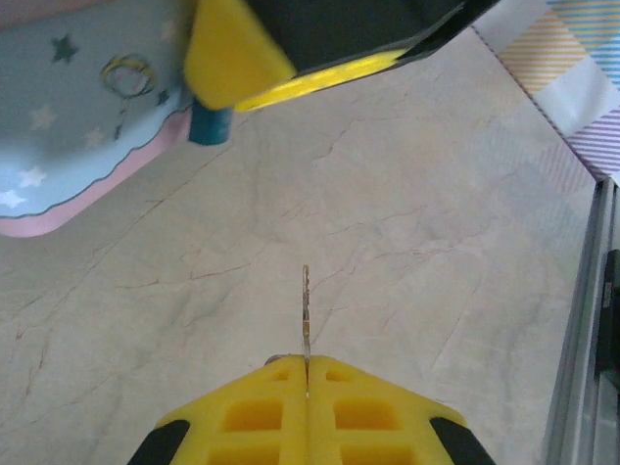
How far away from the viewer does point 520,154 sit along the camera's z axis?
1.463ft

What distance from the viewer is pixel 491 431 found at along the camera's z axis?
22.7 cm

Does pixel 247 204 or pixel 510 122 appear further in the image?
pixel 510 122

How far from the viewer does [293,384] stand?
0.249 ft

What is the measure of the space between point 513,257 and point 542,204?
0.410 feet

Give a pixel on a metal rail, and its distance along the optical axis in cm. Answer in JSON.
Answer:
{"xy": [585, 320], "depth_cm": 35.1}

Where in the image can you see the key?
(305, 315)

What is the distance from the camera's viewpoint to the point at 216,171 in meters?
0.20

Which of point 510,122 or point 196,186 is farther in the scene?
point 510,122

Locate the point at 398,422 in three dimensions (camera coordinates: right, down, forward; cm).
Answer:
(1.5, 3.2, 6.5)

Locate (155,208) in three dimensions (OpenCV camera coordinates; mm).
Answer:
(-71, -11, 174)

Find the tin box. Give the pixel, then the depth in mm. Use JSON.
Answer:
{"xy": [75, 124], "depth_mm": 103}

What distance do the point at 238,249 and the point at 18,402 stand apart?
3.98 inches

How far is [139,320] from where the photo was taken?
150 mm

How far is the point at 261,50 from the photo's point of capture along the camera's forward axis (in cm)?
9.8

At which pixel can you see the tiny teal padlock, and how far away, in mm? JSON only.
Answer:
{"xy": [209, 124], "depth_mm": 127}

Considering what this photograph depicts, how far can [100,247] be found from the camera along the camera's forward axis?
154mm

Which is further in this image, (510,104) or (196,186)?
(510,104)

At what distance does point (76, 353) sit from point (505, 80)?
599 millimetres

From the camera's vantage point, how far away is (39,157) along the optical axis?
0.10 meters

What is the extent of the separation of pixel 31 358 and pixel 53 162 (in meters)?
0.07
